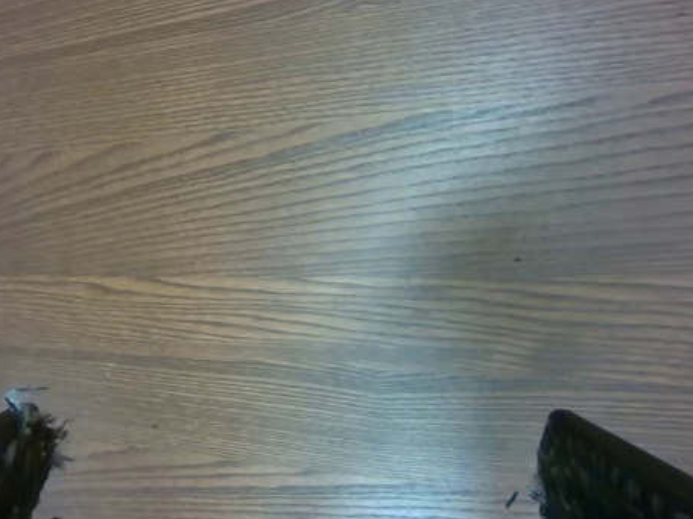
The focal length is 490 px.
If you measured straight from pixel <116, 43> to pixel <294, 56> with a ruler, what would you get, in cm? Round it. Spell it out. sixteen centimetres
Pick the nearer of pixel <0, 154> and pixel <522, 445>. pixel <522, 445>
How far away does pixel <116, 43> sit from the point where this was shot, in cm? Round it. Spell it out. forty centimetres
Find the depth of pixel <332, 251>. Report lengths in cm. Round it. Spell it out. thirty-eight centimetres
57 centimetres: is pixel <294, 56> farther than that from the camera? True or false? false
